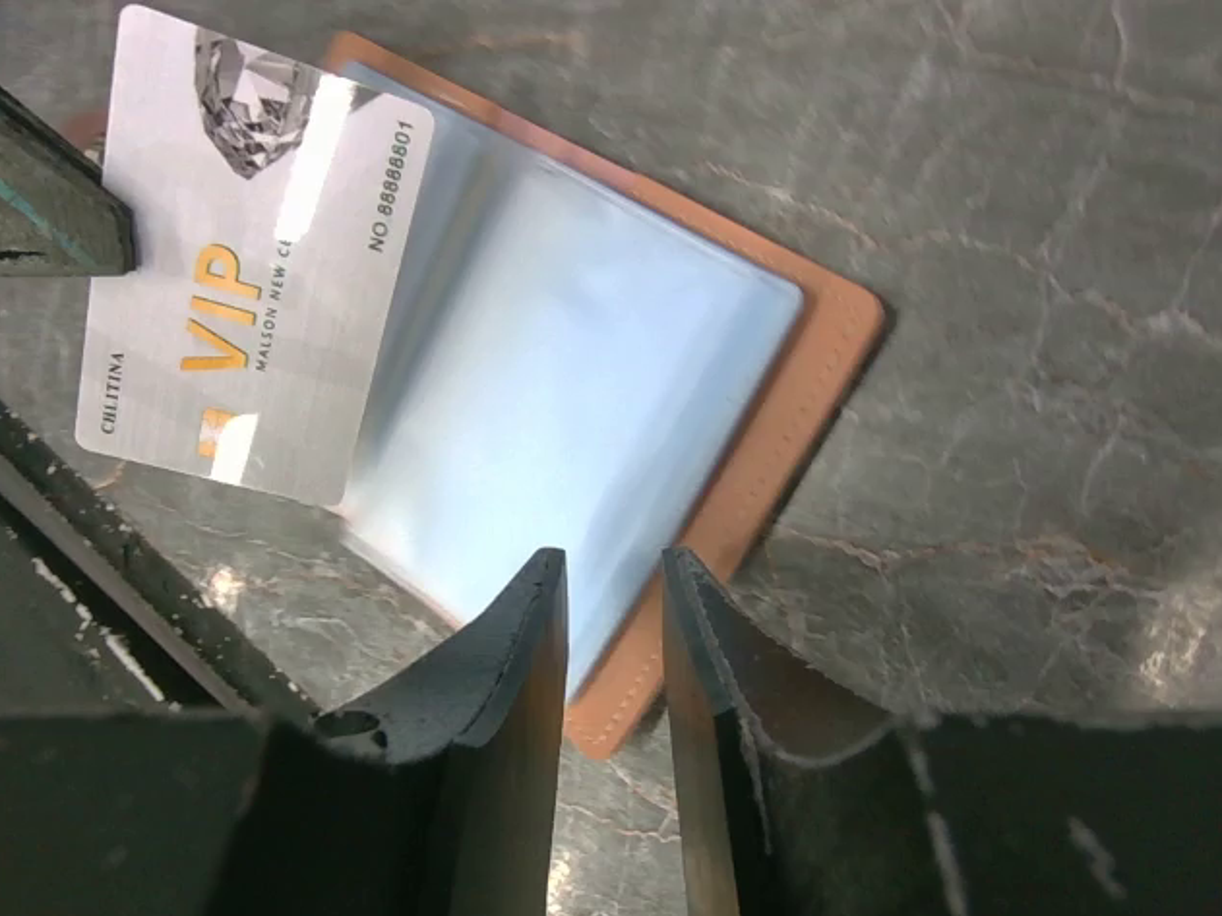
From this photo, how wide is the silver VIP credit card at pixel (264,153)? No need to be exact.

Around 5 centimetres.

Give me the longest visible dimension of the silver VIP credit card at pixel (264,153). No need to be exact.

Around 8 centimetres.

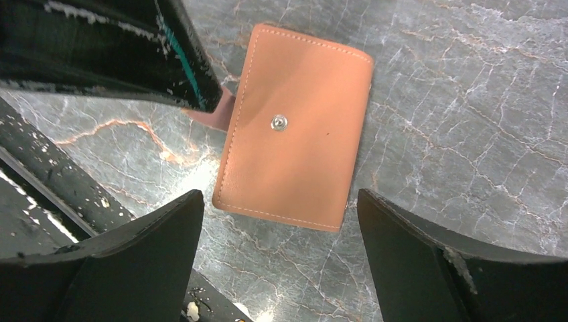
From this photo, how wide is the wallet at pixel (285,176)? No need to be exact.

Around 7 centimetres.

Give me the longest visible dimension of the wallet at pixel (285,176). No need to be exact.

Around 10 centimetres.

